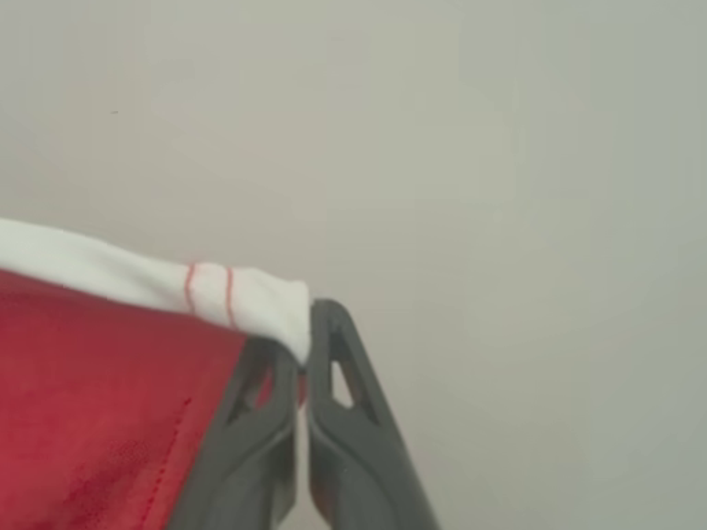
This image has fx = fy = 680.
Depth of the spot at (x=600, y=17) from the viewer? Tell me briefly.
12.1 in, roughly.

From this vantage point, how far off is the spot at (x=582, y=157)? Tell me briefly.
About 12.9 in from the camera.

The plain wall seen at (x=684, y=36) is how far from the camera? Tell me briefly.
12.0 in from the camera.

What distance is the spot at (x=486, y=166) from the camera at? Tell me briefly.
Roughly 13.2 in from the viewpoint.

Please report the distance between the lens and the spot at (x=378, y=133). Tell me briefly.
13.2 in from the camera.

Range to the spot at (x=431, y=159)? Tell me briefly.
Estimated at 13.3 in.

What's the distance between the spot at (x=378, y=133) and the plain wall seen at (x=684, y=36)? Tell me briefly.
My estimate is 5.6 in.

The spot at (x=526, y=183) is how far from the camera? Tell me briefly.
13.2 in or so.

